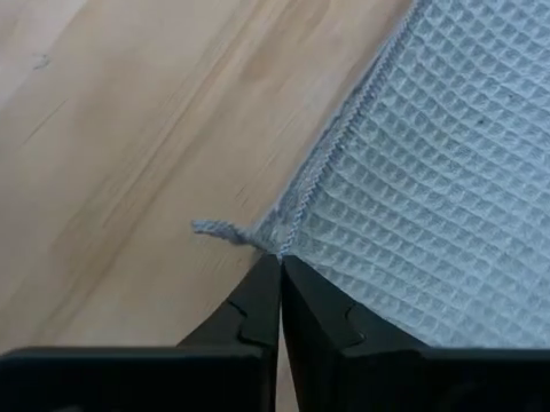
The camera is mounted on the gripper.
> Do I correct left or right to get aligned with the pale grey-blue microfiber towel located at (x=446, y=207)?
right
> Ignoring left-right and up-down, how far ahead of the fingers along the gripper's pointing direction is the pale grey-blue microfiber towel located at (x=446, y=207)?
0.048 m
